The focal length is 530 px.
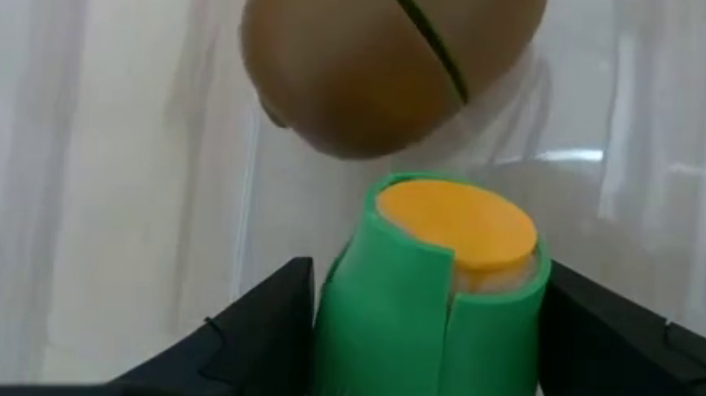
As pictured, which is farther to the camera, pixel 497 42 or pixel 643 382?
pixel 497 42

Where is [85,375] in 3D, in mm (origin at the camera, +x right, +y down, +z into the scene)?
(-85, 56, 168)

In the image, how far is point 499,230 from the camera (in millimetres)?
84

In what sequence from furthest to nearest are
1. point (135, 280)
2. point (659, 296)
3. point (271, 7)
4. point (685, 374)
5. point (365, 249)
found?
point (135, 280), point (659, 296), point (271, 7), point (365, 249), point (685, 374)

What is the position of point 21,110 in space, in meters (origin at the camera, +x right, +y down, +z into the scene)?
(-0.111, -0.029, 0.177)

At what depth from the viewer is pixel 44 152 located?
174 millimetres

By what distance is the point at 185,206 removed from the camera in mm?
160

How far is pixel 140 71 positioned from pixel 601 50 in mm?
134

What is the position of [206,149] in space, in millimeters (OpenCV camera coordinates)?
(-44, -15, 158)

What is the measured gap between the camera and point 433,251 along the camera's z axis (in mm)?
74

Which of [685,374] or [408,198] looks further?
[408,198]

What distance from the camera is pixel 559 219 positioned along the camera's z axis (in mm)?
131

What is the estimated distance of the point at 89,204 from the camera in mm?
169

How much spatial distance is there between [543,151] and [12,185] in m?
0.170

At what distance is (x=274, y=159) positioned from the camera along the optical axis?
15.2 centimetres

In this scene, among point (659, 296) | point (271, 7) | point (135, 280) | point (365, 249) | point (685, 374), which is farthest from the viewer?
point (135, 280)

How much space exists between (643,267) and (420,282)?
8.0 centimetres

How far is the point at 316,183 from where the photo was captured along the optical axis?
14.8 centimetres

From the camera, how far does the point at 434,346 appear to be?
0.075 metres

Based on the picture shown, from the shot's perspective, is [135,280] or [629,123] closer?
[629,123]

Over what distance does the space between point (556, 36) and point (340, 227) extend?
0.076 m

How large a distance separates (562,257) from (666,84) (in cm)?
4.9

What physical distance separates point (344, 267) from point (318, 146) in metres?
0.034
